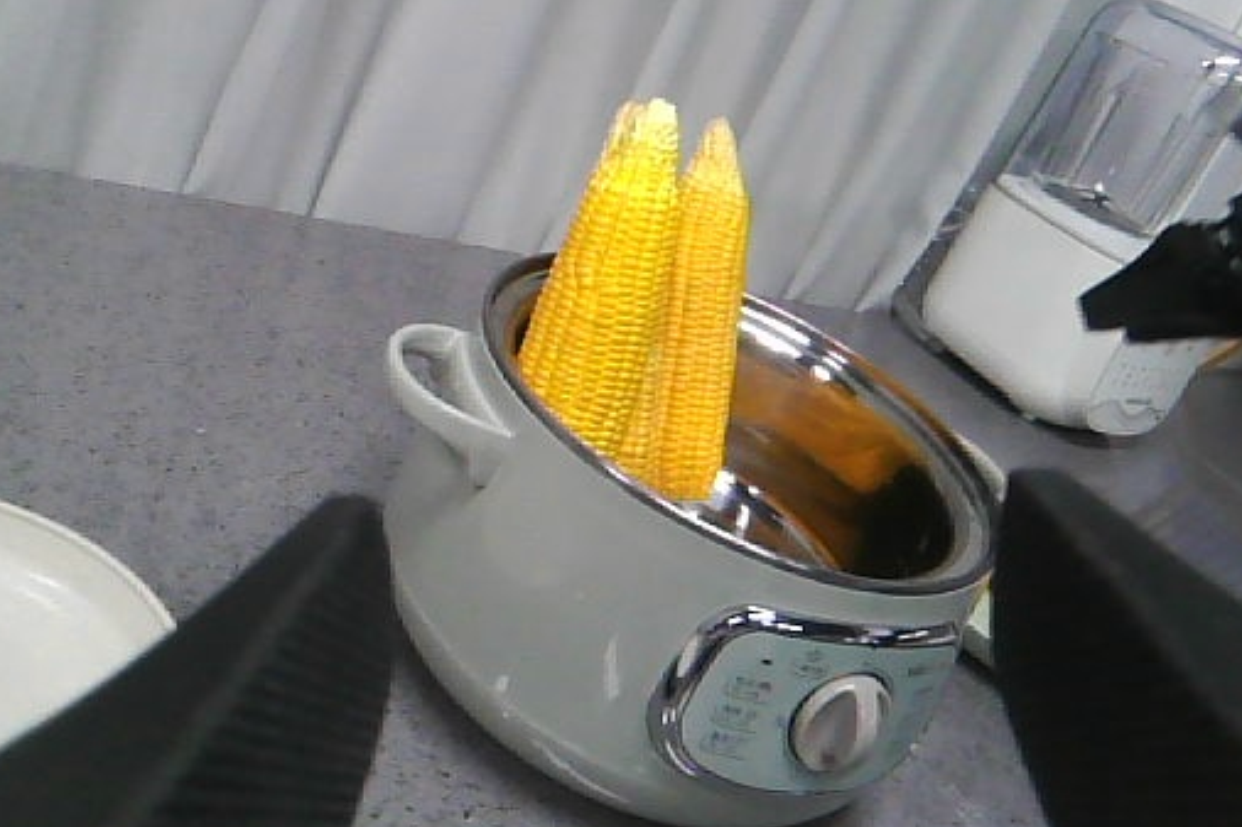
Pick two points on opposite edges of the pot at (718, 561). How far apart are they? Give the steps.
True span ≈ 23.2 cm
Endpoints: (386, 498), (970, 609)
Span in pixels = √((970 - 386)² + (609 - 498)²) = 594 px
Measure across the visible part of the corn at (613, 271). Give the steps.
True span ≈ 4.4 cm
Endpoints: (557, 251), (663, 289)
Span in pixels = √((663 - 557)² + (289 - 251)²) = 113 px
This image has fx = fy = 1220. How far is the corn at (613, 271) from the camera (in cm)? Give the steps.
Distance from the camera = focal length · true span / span in pixels = 1220 · 4.4 / 113 = 47.5 cm
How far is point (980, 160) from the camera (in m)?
1.103
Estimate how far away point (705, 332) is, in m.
0.553
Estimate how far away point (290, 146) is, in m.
0.800
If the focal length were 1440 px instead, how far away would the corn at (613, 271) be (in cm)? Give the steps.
Distance from the camera = focal length · true span / span in pixels = 1440 · 4.4 / 113 = 56.1 cm
